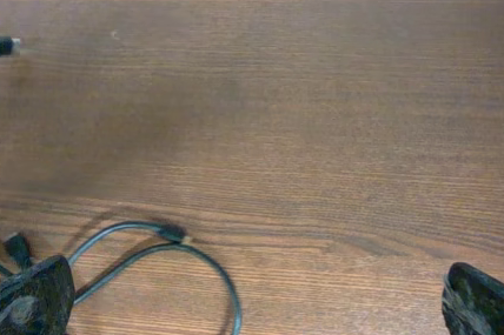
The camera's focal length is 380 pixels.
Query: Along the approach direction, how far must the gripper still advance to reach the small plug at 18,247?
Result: 0.200 m in the pointing direction.
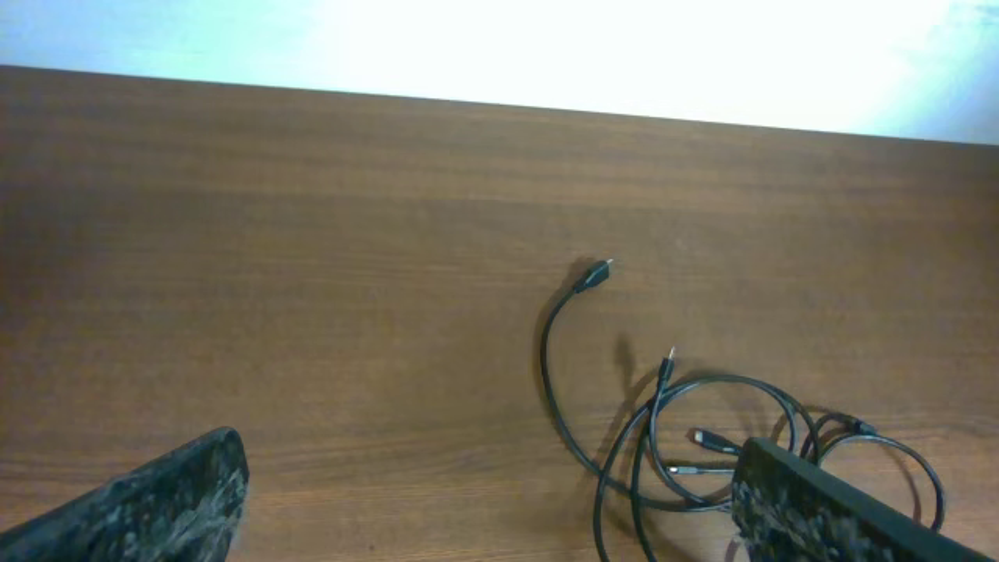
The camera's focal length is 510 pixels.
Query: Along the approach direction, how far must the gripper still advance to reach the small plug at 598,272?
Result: 0.405 m in the pointing direction.
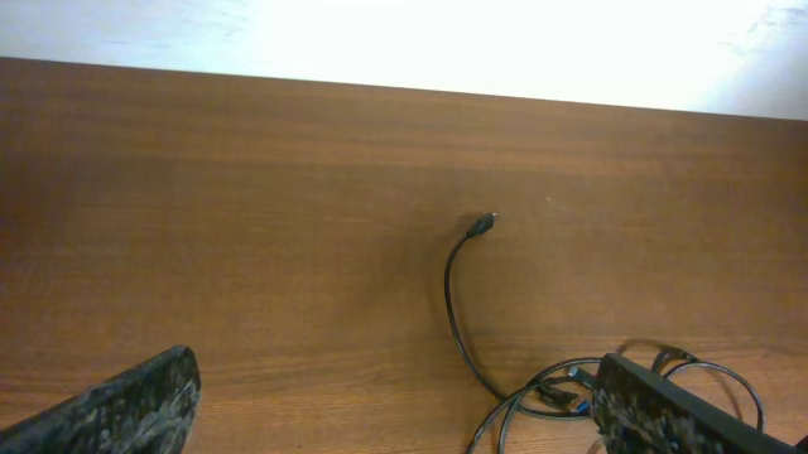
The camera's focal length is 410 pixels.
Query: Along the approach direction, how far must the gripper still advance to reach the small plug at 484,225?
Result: 0.406 m in the pointing direction.
